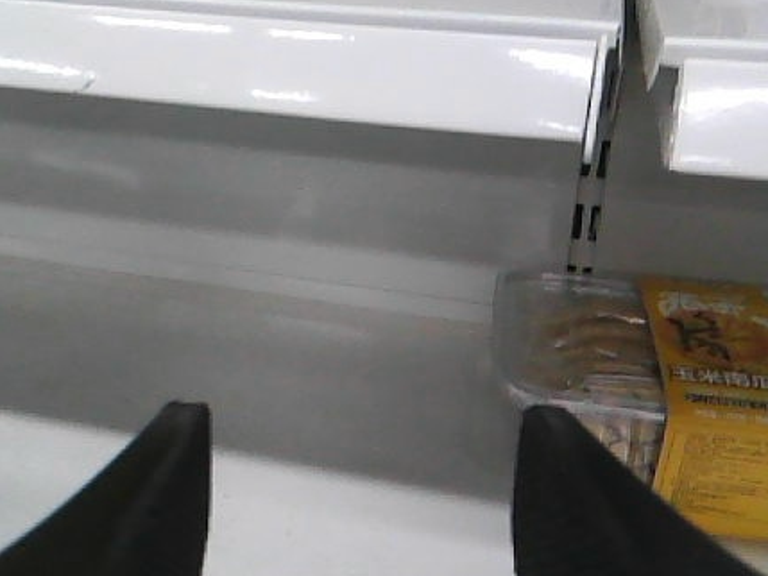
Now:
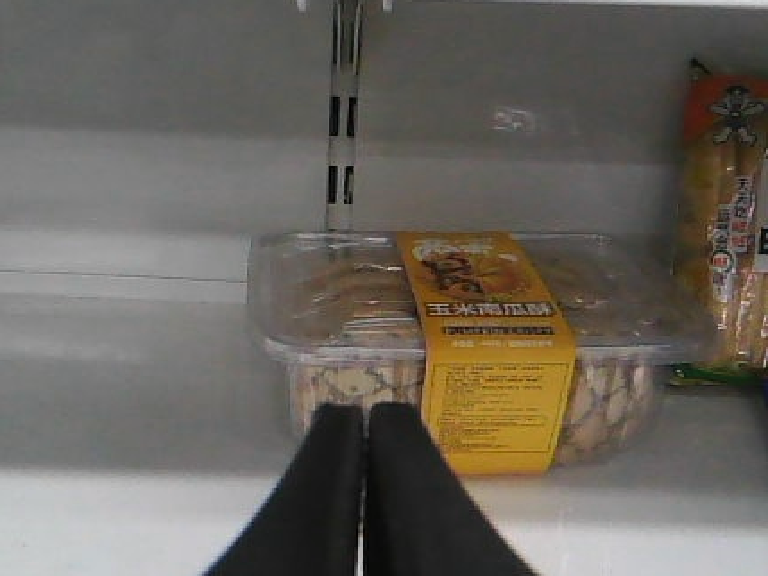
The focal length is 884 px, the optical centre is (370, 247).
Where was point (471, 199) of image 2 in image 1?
[722, 246]
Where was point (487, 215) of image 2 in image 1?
[738, 263]
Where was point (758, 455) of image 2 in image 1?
out of view
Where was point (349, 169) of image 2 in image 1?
[597, 208]
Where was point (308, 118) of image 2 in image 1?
[560, 166]
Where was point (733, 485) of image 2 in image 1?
out of view
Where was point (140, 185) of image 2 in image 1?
[396, 209]
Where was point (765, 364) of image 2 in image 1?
out of view
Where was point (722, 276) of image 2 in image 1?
out of view
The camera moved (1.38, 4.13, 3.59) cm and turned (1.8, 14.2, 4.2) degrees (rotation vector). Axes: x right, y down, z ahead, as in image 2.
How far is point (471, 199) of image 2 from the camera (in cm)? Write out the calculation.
Match in image 1: (722, 246)
Lens distortion: small
Without the rotation = (722, 246) rotated by (-1.8, -14.2, -4.2) degrees = (487, 257)
Disparity in y = 257 - 199 = 58 px
Pixels from centre = 257 - 247 = 10 px
Depth = (focal length × move down - pixels from centre × move ahead) / disparity = (884 × 4.13 - 10 × 3.59) / 58 = (3650.92 - 35.9) / 58 = 3615.02 / 58 = 62.3 cm
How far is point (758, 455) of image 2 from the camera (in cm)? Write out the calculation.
Match in image 1: out of view, so can't triangulate
Estimated depth ≈ 50.7 cm
